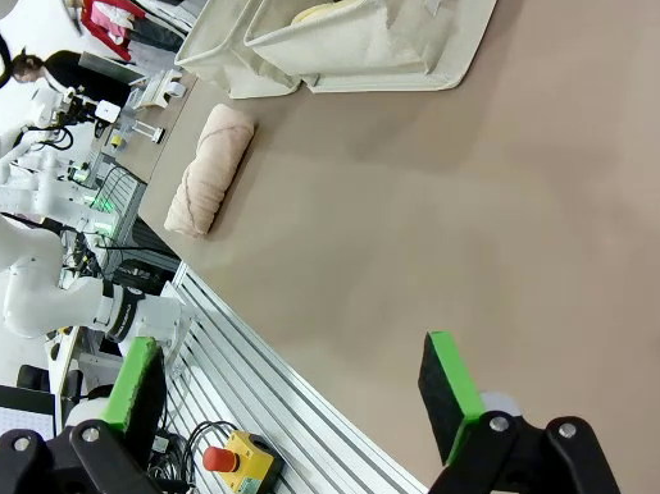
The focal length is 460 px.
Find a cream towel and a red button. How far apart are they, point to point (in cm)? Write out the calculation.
Cream towel: at (227, 133), depth ≈ 68.8 cm
Red button: at (219, 460), depth ≈ 59.8 cm
Offset across the image ≈ 47.9 cm
Depth offset = 68.8 − 59.8 = 9.0 cm
Straight-line distance = √(offset across the image² + depth offset²) = √(47.9² + 9.0²) = 48.7 cm
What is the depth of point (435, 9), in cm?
36.9
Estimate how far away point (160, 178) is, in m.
1.134
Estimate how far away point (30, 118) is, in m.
1.770
